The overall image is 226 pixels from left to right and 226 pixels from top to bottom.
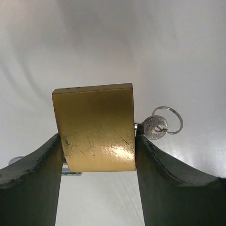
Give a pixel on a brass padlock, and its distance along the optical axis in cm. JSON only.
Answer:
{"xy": [96, 127], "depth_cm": 13.1}

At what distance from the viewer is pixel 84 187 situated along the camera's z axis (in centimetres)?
28.1

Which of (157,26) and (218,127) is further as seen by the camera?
(218,127)

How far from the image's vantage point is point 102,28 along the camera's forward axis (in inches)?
6.81

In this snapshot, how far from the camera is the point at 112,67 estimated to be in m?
0.188

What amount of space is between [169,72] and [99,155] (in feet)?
0.316

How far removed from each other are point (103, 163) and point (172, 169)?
0.068 meters

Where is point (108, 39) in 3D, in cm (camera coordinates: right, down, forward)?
(-0.4, -6.4, 17.7)

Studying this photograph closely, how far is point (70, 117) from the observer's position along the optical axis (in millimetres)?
128

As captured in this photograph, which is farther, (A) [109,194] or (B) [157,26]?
(A) [109,194]

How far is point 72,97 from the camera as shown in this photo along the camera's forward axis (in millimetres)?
123

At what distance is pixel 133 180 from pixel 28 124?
0.148 meters

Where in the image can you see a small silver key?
[155, 127]

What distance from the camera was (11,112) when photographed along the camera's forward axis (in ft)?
0.792

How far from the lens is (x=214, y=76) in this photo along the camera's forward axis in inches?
6.88

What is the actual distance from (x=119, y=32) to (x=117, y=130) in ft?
0.292

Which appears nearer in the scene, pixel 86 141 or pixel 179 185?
pixel 179 185

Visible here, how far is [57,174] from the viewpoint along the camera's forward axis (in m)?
0.117

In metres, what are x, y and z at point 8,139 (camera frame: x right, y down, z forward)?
(-0.142, 0.036, 0.267)
